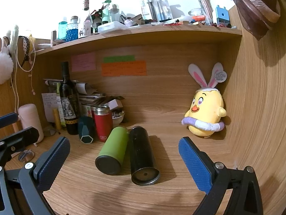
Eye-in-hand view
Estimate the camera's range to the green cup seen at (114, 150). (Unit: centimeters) 30.1cm
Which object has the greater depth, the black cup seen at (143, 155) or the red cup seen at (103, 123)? The red cup
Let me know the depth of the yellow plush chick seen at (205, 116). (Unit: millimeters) 354mm
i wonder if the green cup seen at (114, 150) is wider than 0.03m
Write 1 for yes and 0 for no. 1
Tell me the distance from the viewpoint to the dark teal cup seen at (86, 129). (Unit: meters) 0.432m
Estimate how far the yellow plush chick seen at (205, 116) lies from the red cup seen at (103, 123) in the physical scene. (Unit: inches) 13.4in
